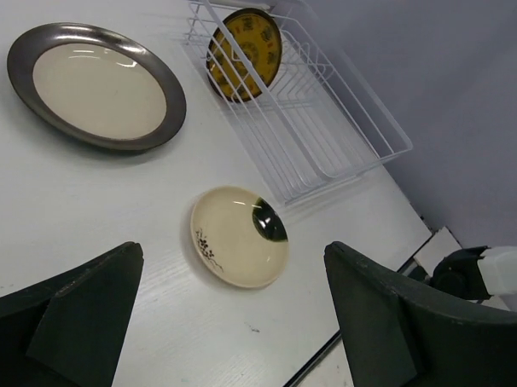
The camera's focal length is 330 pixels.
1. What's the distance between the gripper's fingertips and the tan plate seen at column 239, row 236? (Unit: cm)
32.1cm.
